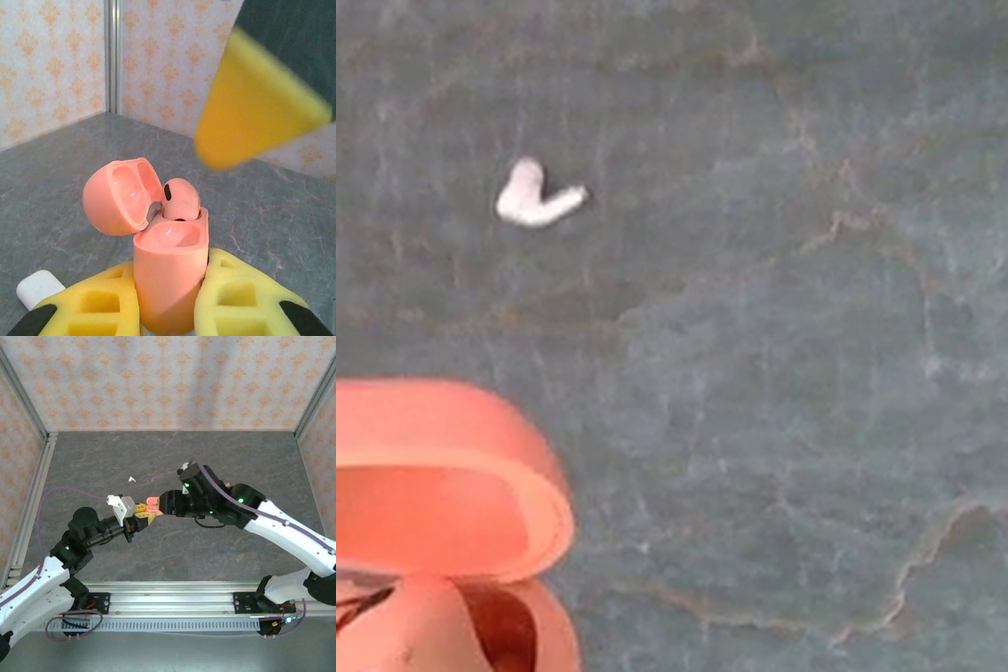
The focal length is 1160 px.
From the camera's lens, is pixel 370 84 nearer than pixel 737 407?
No

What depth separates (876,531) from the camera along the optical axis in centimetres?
36.0

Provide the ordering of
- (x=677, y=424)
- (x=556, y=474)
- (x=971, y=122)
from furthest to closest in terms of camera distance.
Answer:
(x=677, y=424), (x=971, y=122), (x=556, y=474)

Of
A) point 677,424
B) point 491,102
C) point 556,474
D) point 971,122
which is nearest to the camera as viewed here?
point 556,474

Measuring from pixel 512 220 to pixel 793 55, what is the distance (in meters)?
0.115

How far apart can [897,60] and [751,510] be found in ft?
0.484

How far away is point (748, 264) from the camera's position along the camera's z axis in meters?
0.387

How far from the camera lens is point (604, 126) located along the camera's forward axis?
16.36 inches

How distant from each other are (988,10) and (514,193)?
16.4 cm

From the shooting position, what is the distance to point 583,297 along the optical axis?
0.410 meters

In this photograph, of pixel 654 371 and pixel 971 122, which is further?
pixel 654 371

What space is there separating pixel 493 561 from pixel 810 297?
272 millimetres

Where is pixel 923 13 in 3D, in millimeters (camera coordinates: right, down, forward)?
(76, -100, 375)

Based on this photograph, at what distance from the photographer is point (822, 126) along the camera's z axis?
0.383 meters

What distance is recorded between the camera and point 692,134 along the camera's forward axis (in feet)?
1.315

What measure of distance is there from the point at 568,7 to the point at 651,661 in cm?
23.4

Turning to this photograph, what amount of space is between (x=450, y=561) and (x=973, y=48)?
297 millimetres

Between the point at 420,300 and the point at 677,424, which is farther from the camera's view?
the point at 420,300

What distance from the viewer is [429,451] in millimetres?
102

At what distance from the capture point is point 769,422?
37.7 cm

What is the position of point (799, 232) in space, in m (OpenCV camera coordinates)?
(0.039, -0.033, 0.381)

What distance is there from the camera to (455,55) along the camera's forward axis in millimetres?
447

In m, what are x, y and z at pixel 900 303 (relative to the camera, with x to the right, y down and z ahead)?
(0.067, -0.010, 0.366)
